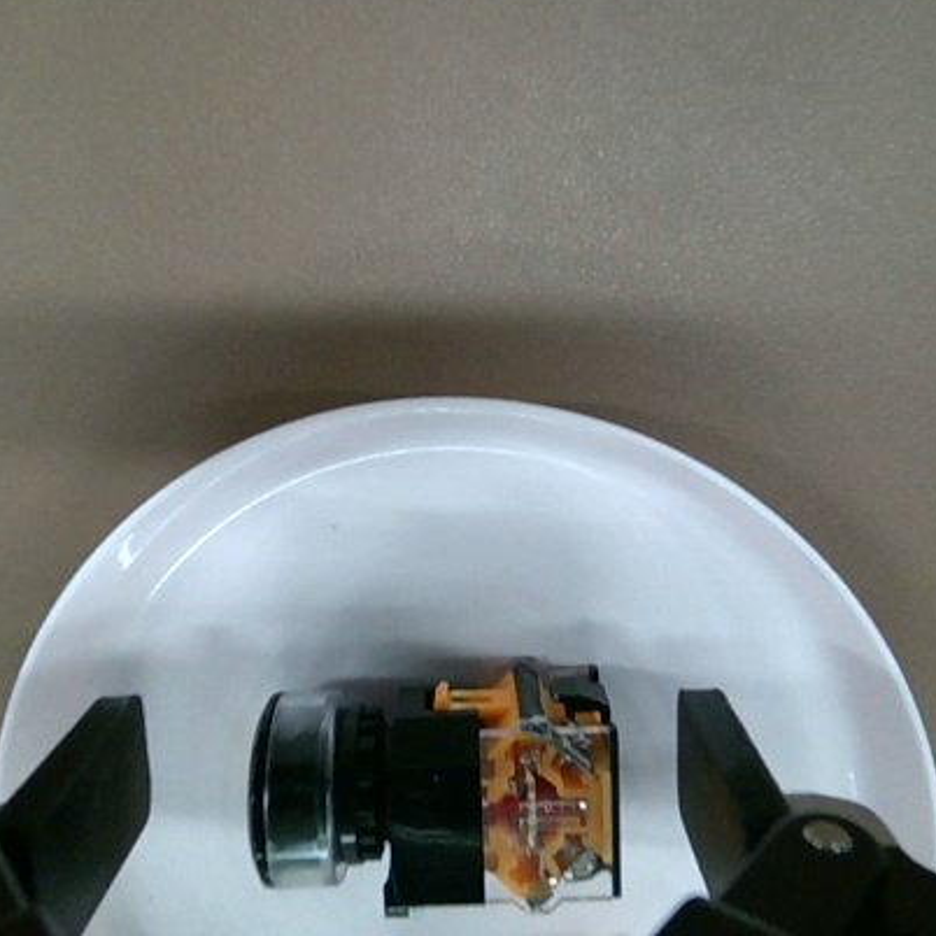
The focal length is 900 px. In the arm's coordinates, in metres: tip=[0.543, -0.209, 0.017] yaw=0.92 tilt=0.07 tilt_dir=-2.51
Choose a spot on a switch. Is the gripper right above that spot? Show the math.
Switch: at (431, 788)
Spot straight below the gripper: (425, 655)
Offset right in the image ≈ 0.004 m
Offset up in the image ≈ -0.015 m
Image right, in the arm's axes = (cos(yaw), sin(yaw)) = (cos(0.92), sin(0.92)) = (0.606, 0.796)
Image up, in the arm's axes = (-sin(yaw), cos(yaw)) = (-0.796, 0.606)
Move = offset right · image right + offset up · image up = 0.004 · (0.606, 0.796) + (-0.015) · (-0.796, 0.606) = (0.014, -0.006) m
Target = tip + move = (0.543, -0.209) + (0.014, -0.006) = (0.557, -0.215) m
Distance to move = √(0.014² + (-0.006)²) = 0.015 m
Lined up (within 0.02 m)? 0.015 < 0.02, so yes
